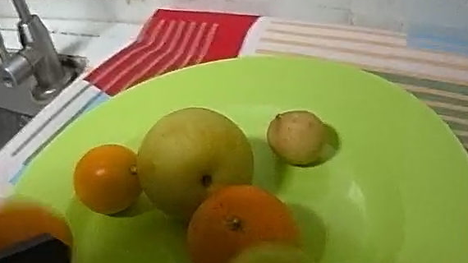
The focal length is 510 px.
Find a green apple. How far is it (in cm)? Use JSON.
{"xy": [190, 154], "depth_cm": 20.1}
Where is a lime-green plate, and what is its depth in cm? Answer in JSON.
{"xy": [396, 206], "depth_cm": 20.8}
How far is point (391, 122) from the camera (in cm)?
24.0
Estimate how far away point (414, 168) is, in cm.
21.7
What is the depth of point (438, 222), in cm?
19.1
